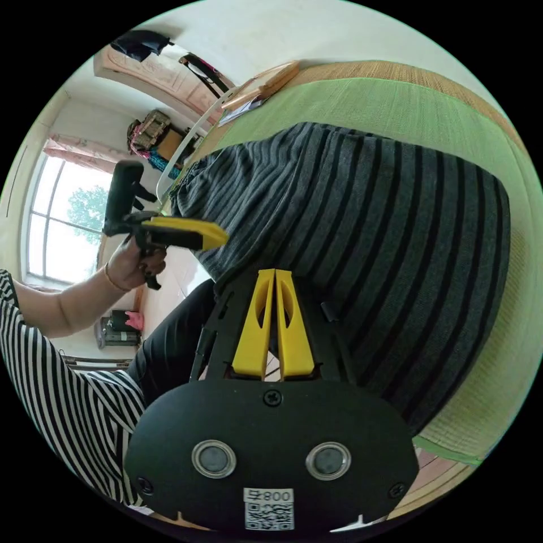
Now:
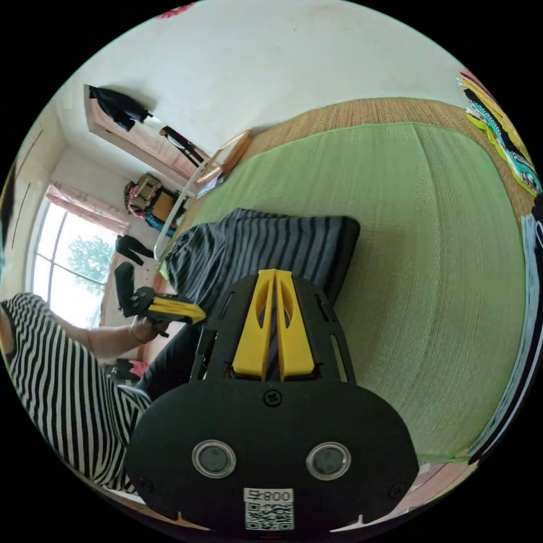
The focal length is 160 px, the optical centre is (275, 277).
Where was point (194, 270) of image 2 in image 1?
[216, 206]
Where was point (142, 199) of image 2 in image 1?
[147, 137]
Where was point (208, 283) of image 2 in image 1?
[244, 225]
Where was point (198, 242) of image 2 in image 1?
[223, 168]
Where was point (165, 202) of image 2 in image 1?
[172, 141]
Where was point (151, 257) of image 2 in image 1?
[153, 201]
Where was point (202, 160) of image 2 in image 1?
[226, 90]
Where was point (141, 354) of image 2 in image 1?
[137, 305]
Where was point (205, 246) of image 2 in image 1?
[235, 172]
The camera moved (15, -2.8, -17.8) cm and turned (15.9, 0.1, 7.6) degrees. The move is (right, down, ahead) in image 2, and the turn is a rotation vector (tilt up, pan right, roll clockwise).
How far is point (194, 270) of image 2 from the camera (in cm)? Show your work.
In image 1: (216, 206)
Lens distortion: too large to triangulate
Depth by eye ≈ 60.1 cm
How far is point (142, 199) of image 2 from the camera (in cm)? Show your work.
In image 1: (147, 137)
Lens distortion: too large to triangulate
Depth by eye ≈ 180.3 cm
